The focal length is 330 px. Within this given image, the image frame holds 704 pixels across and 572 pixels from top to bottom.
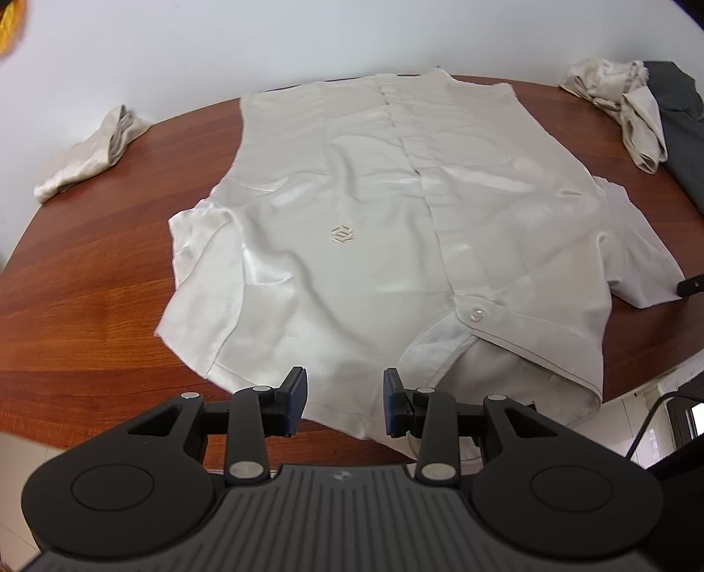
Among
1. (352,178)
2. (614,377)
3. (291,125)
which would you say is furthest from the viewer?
(291,125)

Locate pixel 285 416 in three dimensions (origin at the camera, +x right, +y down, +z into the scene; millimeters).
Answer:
(-19, 38, 96)

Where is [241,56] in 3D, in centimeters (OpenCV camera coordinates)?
(-22.4, -51.3, 53.2)

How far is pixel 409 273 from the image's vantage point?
0.281 meters

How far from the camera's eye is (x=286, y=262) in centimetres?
29.6

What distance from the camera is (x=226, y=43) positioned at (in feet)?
1.634

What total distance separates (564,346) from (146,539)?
26.4cm

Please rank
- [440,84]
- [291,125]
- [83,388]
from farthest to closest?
[440,84] > [291,125] > [83,388]

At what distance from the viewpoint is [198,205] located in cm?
34.7

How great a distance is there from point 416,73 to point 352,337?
0.659 metres

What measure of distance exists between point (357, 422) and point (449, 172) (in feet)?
1.001

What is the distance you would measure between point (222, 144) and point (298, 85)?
0.278 m

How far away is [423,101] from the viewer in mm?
494

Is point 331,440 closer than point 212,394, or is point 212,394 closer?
point 331,440

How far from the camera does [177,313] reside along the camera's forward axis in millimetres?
275

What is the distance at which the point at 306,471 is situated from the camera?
59 mm

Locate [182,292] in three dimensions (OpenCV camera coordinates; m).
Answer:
(-0.157, -0.003, 0.285)

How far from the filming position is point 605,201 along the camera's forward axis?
0.313 meters

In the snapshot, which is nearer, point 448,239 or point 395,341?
point 395,341

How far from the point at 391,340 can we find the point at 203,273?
19.0 cm

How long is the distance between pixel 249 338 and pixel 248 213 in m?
0.152

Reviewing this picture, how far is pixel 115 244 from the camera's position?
1.190ft

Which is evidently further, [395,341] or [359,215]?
[359,215]
